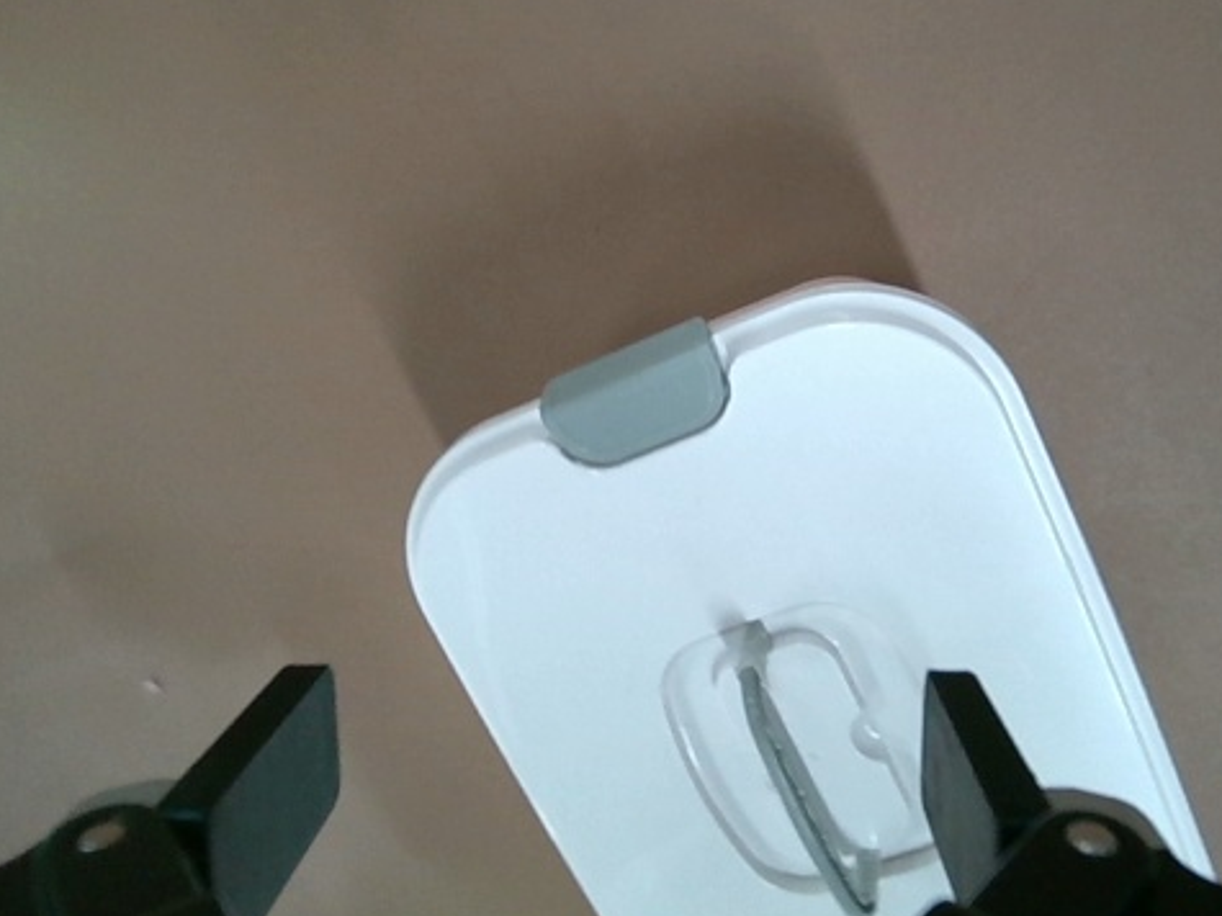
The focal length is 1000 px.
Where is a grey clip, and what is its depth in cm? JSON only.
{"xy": [652, 392], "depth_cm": 33.3}
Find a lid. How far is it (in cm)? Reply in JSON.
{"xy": [693, 618], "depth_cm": 36.3}
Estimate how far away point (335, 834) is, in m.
0.611
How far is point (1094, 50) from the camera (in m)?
0.435
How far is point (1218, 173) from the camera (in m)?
0.443
